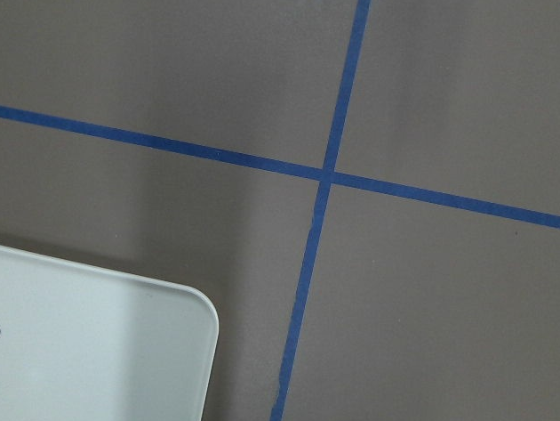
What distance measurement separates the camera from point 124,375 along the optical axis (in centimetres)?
35.8

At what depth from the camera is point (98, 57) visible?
33.8 cm

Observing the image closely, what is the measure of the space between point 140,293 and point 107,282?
30 millimetres

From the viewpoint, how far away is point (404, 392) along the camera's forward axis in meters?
0.357

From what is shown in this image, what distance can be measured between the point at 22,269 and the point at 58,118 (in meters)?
0.132

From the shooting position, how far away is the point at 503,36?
32.8 cm

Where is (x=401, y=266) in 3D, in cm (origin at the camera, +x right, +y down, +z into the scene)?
(10.3, 4.7, 34.7)

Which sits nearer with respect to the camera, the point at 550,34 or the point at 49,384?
the point at 550,34

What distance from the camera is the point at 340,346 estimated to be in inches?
13.98

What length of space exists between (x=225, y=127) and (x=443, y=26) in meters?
0.194

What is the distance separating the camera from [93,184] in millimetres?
348

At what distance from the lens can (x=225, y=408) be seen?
362 mm

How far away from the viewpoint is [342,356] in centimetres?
35.6

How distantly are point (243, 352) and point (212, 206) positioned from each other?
0.422 feet

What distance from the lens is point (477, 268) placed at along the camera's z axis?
34.6 cm

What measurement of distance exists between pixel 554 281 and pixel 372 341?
16.0 cm

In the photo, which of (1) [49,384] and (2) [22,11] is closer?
(2) [22,11]

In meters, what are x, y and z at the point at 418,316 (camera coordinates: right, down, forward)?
(0.118, 0.090, 0.351)

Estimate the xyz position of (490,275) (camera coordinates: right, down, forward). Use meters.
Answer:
(0.177, 0.055, 0.346)

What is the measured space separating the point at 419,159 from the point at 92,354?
0.326 meters
